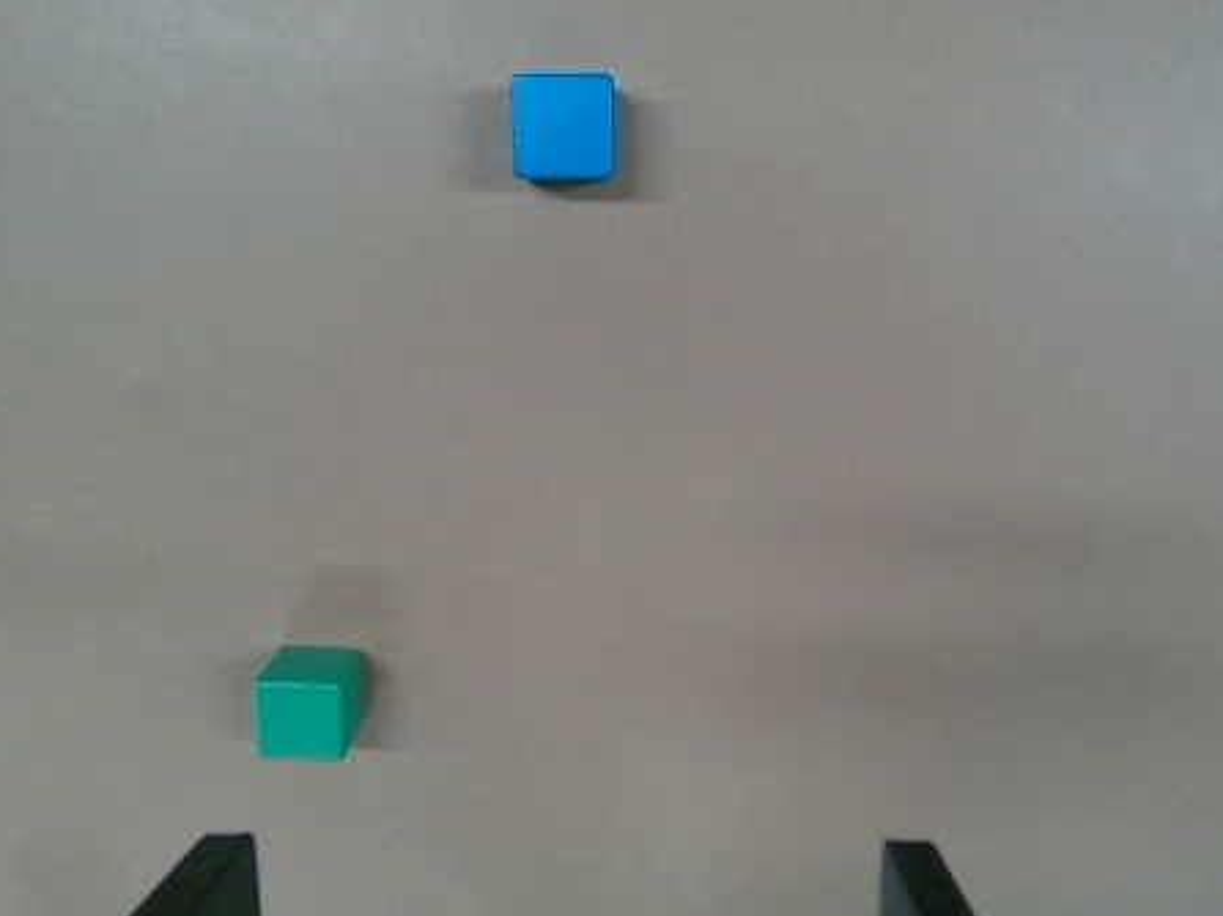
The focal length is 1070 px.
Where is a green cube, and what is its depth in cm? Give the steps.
Pixel: (311, 684)
Opposite edges: (253, 702), (366, 702)
Apparent size = 366 - 253 = 113 px
Actual size: about 6.3 cm
Distance from the camera = focal length * actual size / apparent size = 1070 * 6.3 / 113 = 59.7 cm
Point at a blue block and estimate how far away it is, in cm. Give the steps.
Pixel: (563, 113)
Opposite edges: (563, 75), (563, 182)
Apparent size = 182 - 75 = 107 px
Actual size: about 5.1 cm
Distance from the camera = focal length * actual size / apparent size = 1070 * 5.1 / 107 = 51.0 cm
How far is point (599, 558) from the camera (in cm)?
62.7
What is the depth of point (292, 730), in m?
0.60
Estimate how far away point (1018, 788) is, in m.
0.67
